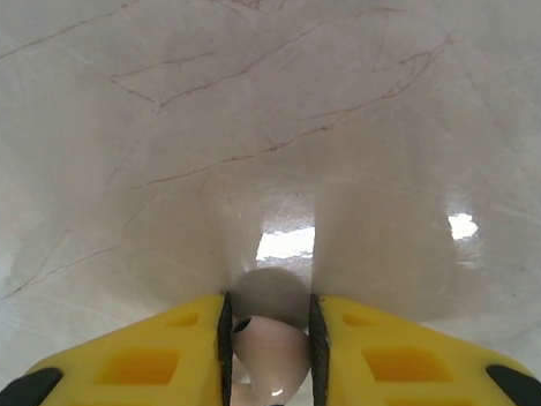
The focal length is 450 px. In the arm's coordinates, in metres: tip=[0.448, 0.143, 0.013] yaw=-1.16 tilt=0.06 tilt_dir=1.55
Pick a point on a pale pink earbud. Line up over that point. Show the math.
Pale pink earbud: at (275, 354)
Going straight down, the gripper lands at: (270, 319)
Offset right in the image ≈ 0.002 m
Offset up in the image ≈ -0.001 m
Image right, in the arm's axes = (cos(yaw), sin(yaw)) = (cos(-1.16), sin(-1.16)) = (0.399, -0.917)
Image up, in the arm's axes = (-sin(yaw), cos(yaw)) = (0.917, 0.399)
Move = offset right × image right + offset up × image up = 0.002 × (0.399, -0.917) + (-0.001) × (0.917, 0.399) = (0.000, -0.002) m
New position = tip + move = (0.448, 0.143) + (0.000, -0.002) = (0.448, 0.141) m
Length of the move = √(0.000² + (-0.002)²) = 0.002 m
Lined up already (within 0.02 m)? 0.002 < 0.02, so yes
